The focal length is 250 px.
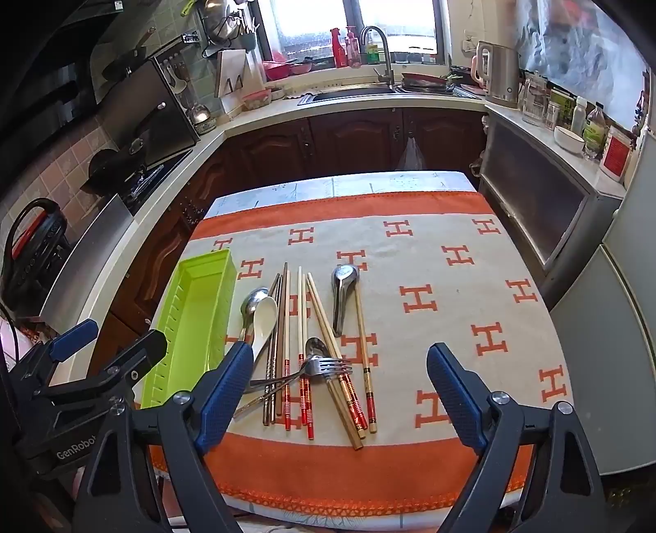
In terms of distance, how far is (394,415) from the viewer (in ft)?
0.79

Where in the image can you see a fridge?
(615, 328)

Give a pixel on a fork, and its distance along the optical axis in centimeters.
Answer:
(328, 365), 28.4 centimeters

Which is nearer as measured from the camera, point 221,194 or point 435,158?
point 221,194

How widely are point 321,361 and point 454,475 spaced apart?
206 mm

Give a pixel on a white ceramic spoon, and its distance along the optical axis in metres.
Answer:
[263,324], 0.338 metres

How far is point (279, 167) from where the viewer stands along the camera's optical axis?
976mm

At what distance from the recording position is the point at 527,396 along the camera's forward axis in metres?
0.21

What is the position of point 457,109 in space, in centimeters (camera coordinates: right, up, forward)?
(44.6, 64.6, 70.4)

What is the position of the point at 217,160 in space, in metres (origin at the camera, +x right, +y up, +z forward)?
(-0.444, 0.438, 0.760)

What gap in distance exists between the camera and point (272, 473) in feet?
0.72

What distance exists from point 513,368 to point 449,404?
231 millimetres

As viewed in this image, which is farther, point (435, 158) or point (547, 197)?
point (435, 158)

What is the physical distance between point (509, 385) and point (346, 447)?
199 millimetres

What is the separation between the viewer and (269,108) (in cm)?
85.2

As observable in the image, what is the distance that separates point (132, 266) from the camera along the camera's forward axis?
0.44 m

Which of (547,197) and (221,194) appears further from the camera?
(221,194)

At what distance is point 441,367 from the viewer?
0.09 m

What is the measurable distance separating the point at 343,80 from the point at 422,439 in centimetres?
141.3

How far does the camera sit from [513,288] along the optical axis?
0.962 ft
